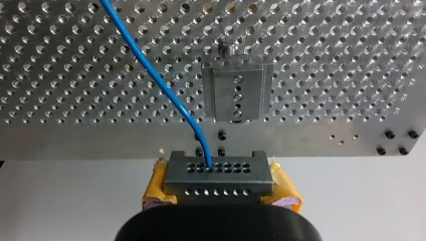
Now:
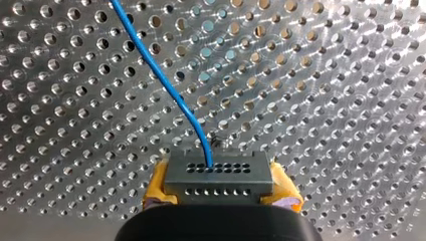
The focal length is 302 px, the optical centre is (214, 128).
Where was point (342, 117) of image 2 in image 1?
[339, 14]
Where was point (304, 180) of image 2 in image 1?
[304, 76]
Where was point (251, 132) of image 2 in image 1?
[255, 35]
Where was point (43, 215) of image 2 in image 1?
[78, 124]
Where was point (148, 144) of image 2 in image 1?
[161, 54]
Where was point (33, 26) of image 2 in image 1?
out of view
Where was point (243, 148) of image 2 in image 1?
[248, 51]
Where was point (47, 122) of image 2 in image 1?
[66, 40]
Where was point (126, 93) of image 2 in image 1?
[135, 6]
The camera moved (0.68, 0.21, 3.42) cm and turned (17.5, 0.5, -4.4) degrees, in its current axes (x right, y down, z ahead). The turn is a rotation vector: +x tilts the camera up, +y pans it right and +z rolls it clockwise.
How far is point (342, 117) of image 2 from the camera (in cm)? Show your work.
Same point in image 1: (339, 14)
Lens distortion: small
Without the rotation = (339, 14) rotated by (-17.5, -0.5, 4.4) degrees = (333, 120)
Shift in x = 333 - 342 = -9 px, too small to triangulate
Depth ≈ 26.4 cm
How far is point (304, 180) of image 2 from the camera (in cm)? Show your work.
Same point in image 1: (304, 76)
Lens distortion: small
Without the rotation = (304, 76) rotated by (-17.5, -0.5, 4.4) degrees = (301, 176)
Shift in y = 176 - 180 = -4 px, too small to triangulate
Depth ≈ 29.1 cm
